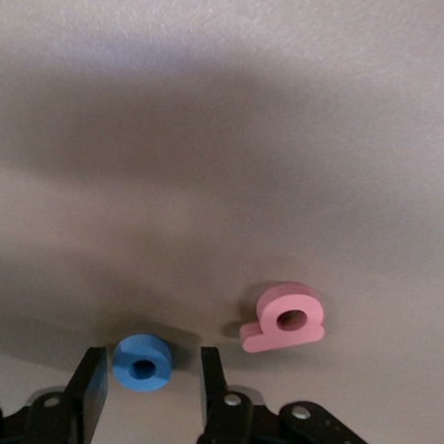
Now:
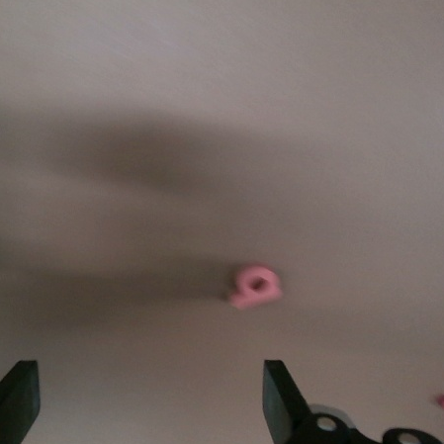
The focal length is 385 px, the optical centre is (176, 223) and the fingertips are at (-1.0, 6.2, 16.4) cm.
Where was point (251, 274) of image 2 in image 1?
[284, 300]
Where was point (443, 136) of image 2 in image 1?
out of view
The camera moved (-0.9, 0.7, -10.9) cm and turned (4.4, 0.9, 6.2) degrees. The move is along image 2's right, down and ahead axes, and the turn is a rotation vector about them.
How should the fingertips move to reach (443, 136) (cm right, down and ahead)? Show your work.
Match in image 1: out of view, so can't triangulate
Estimated depth ≈ 23.5 cm
Right of the camera ≈ 16.5 cm
Down from the camera ≈ -5.4 cm
Offset = (right, down, depth) - fingertips = (16.5, -5.4, 23.5) - (-1.0, 6.2, 16.4) = (17.5, -11.6, 7.1) cm
Between the fingers? no
